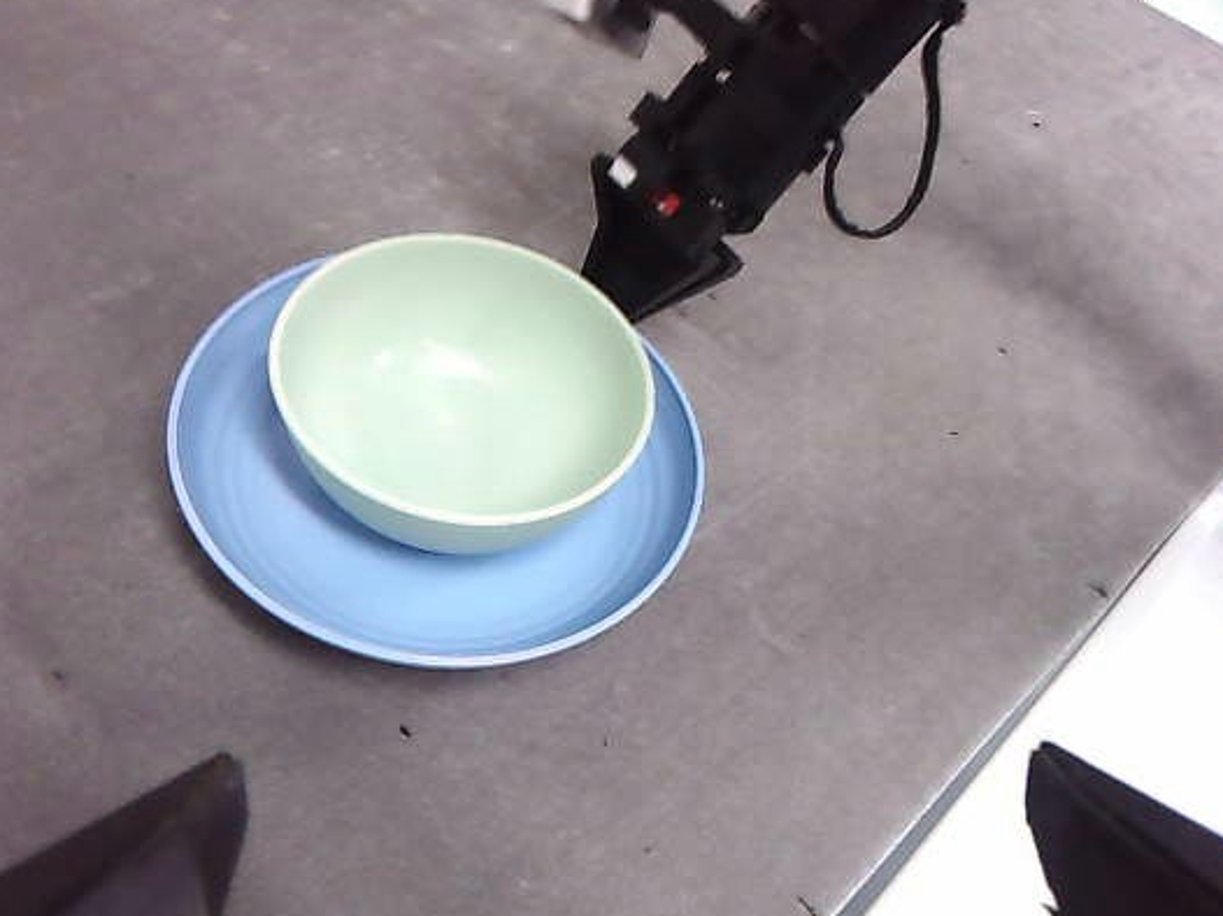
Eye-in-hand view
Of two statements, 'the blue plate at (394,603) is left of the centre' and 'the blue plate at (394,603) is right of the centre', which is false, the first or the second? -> the second
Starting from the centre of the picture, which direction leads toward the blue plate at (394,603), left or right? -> left
